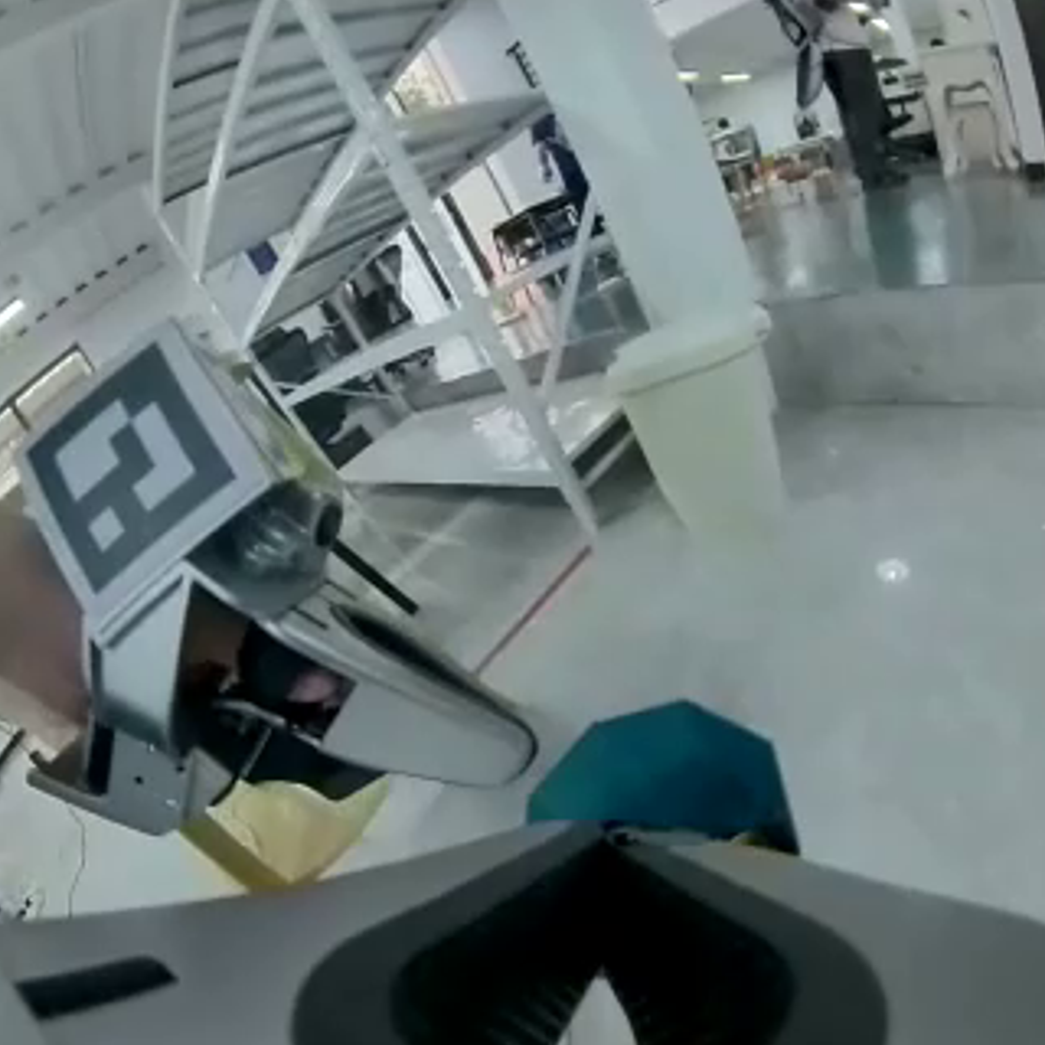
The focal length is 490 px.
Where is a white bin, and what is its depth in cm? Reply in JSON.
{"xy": [697, 383], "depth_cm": 84.7}
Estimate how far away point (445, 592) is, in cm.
140.4
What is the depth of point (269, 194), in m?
1.496
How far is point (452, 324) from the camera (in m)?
1.007
